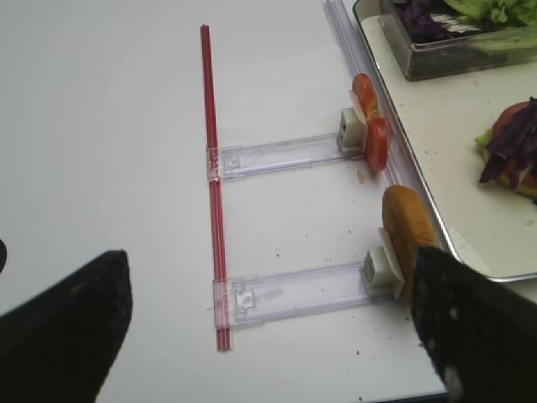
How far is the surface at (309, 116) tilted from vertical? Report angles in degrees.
90 deg

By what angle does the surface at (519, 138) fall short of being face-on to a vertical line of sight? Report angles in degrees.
22 deg

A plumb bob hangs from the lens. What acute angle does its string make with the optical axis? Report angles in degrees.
31 deg

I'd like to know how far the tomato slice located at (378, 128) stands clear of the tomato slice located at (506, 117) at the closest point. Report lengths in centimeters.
9.8 centimeters

